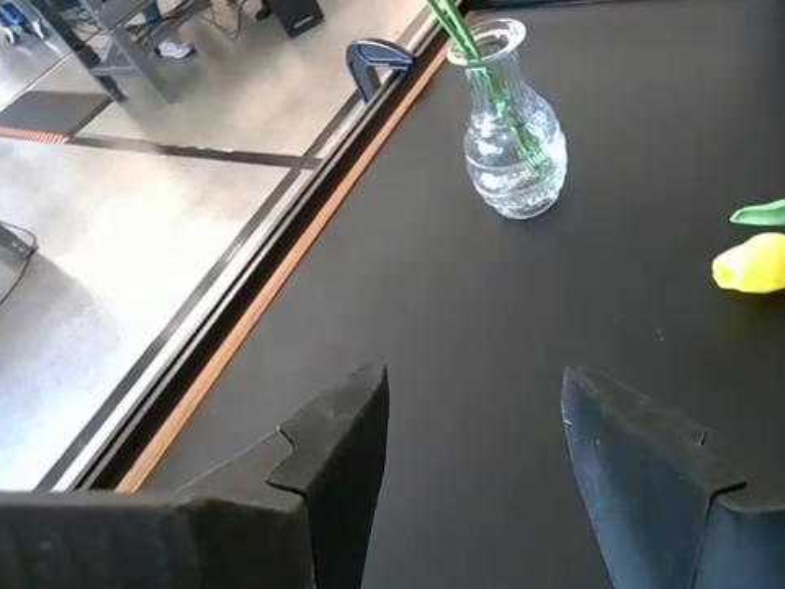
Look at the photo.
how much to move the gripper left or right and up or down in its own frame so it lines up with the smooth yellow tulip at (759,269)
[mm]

Go 171 mm to the right and 29 mm down.

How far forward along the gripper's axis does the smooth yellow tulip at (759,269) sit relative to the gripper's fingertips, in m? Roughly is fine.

0.19 m.

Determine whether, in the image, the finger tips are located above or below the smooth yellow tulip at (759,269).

In the image, the finger tips are below the smooth yellow tulip at (759,269).

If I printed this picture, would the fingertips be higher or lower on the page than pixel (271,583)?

In the picture, the fingertips appear higher than pixel (271,583).

